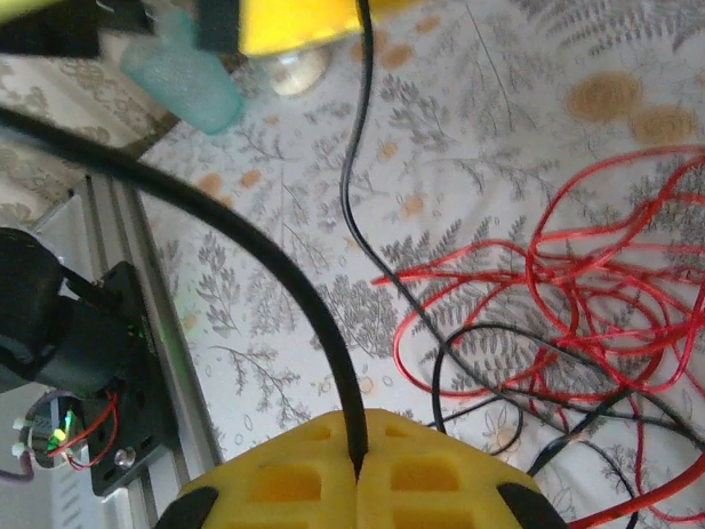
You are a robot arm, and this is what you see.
the depth at the spot at x=482, y=255? Report lengths in cm.
=> 25.7 cm
Say how far the spot at x=48, y=114 is from the spot at x=658, y=322. Report lengths in cm.
=> 60.9 cm
What depth does the camera see the spot at x=638, y=314 at? Report lengths in cm.
=> 20.7 cm
Relative to the camera, is the spot at x=310, y=434 nearer than the spot at x=430, y=102?
=> yes
Would the spot at x=658, y=322 be farther from the viewpoint than the spot at x=48, y=114?
=> no
the depth at the spot at x=657, y=425? Report lengths in cm.
=> 18.4 cm
Tell me the distance between the spot at x=310, y=434 and the spot at x=482, y=255. Report lengths in cm.
=> 19.9 cm
